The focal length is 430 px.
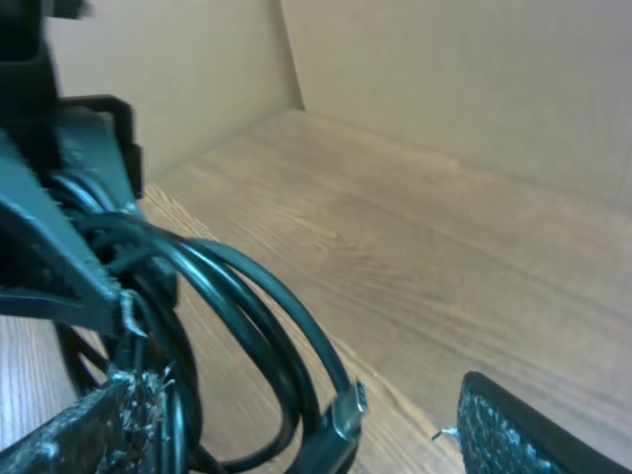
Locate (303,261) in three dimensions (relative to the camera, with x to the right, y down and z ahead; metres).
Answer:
(-0.017, 0.034, 0.596)

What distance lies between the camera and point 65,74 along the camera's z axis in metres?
0.749

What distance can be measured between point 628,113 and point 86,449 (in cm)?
59.2

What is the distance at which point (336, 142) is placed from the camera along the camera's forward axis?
33.41 inches

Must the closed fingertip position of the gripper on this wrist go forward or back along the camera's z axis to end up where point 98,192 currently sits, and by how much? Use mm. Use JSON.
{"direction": "forward", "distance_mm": 42}

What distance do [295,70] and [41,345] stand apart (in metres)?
0.771

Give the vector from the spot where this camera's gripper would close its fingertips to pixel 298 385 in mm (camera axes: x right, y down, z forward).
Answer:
(-3, 3, 12)

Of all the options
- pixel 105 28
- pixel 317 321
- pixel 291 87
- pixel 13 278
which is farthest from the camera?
pixel 291 87

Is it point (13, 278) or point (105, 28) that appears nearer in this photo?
point (13, 278)

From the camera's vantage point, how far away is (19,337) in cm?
60.3

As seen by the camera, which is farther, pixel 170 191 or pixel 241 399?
pixel 170 191

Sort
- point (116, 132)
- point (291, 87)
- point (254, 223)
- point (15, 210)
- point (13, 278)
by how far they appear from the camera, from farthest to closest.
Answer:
point (291, 87)
point (254, 223)
point (116, 132)
point (13, 278)
point (15, 210)

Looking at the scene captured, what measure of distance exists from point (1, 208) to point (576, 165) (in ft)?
2.024

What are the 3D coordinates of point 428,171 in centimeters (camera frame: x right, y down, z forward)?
(18.4, -10.7, 70.1)

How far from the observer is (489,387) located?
8.3 centimetres

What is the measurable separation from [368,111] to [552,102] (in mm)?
361

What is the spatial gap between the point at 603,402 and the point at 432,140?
0.483 m

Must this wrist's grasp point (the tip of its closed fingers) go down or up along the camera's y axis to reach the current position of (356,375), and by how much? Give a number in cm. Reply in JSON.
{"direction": "down", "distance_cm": 10.8}

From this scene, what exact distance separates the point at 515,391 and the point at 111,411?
0.401m

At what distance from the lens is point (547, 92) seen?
0.538m

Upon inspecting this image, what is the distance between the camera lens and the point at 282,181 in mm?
783

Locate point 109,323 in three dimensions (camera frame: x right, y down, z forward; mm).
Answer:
(-58, 24, 120)

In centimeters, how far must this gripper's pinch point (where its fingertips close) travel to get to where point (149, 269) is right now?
6.2

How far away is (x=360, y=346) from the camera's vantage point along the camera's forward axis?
1.529ft

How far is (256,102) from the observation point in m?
0.999

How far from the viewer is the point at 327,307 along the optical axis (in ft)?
1.707

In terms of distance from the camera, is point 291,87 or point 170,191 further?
point 291,87
